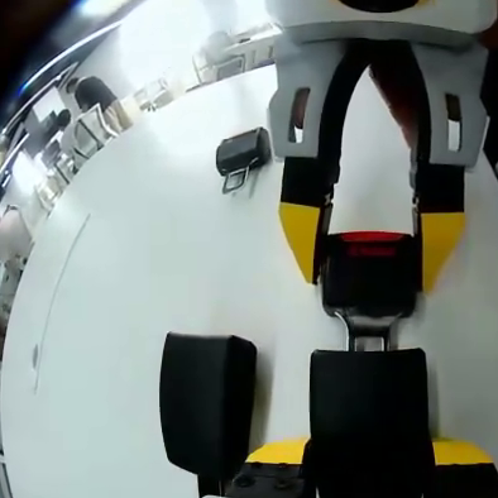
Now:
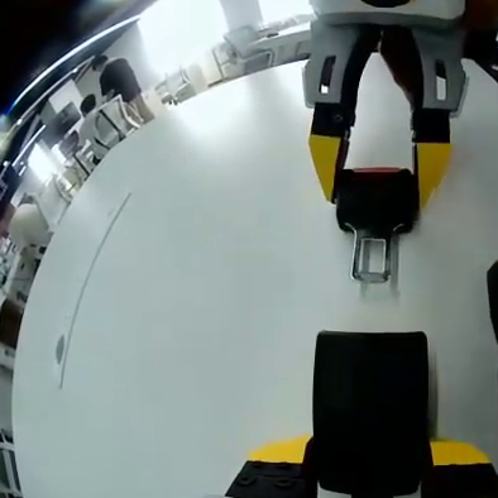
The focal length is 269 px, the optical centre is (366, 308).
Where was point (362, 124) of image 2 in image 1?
hidden
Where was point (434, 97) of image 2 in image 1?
moved
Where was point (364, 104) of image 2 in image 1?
hidden
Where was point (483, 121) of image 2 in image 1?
hidden
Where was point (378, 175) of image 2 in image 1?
moved
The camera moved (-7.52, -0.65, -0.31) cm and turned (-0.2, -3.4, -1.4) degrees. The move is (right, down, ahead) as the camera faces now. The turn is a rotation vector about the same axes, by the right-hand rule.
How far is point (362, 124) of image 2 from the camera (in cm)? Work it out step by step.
Same point in image 1: hidden, so can't triangulate
Depth by eye ≈ 24.2 cm
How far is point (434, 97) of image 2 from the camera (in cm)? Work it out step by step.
Same point in image 1: it moved, so can't triangulate
Depth by eye ≈ 12.2 cm
